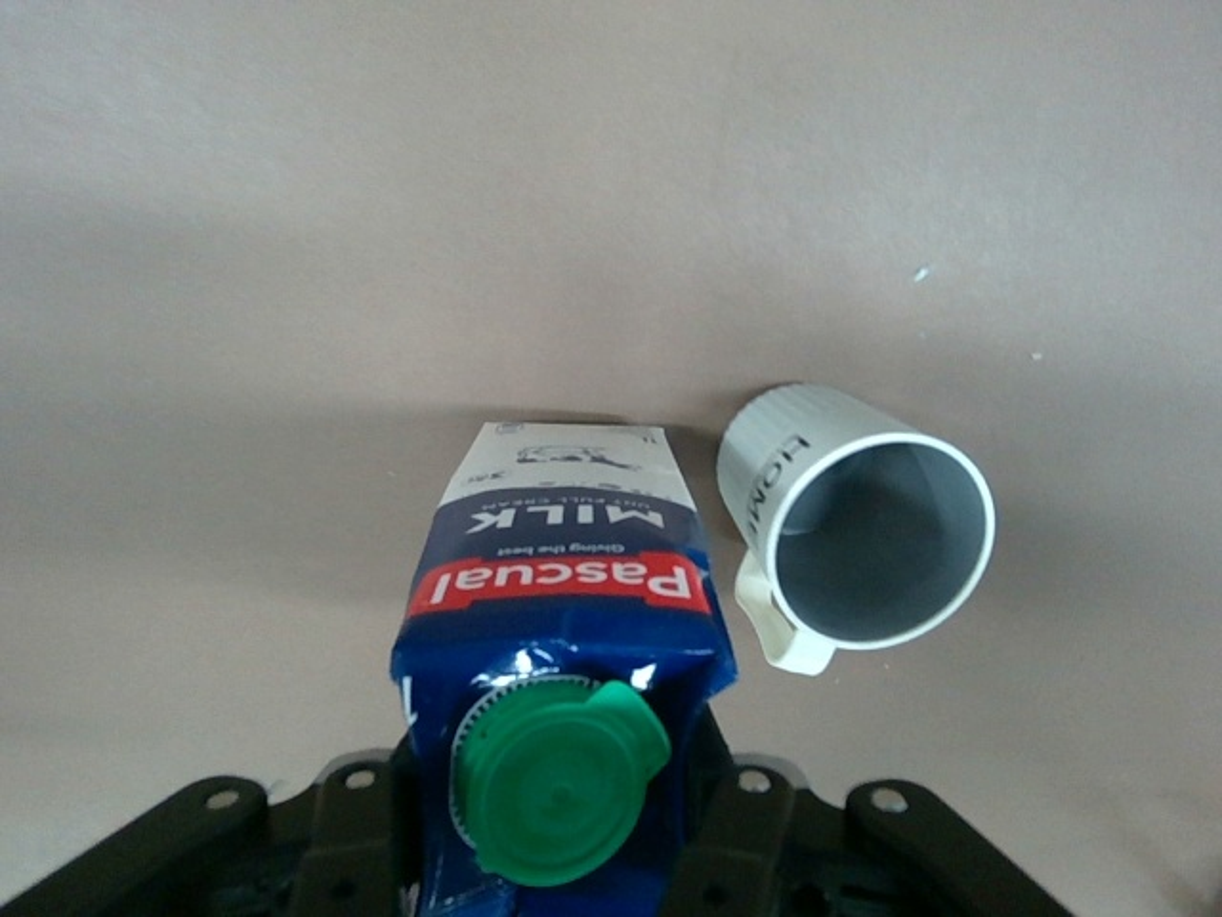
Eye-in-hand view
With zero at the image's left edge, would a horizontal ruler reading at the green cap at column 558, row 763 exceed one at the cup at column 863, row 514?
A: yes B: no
B: no
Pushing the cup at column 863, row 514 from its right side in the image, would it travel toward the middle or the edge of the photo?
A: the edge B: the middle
B: the middle
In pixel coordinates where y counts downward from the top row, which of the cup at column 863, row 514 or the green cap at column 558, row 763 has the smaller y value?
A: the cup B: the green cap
A: the cup
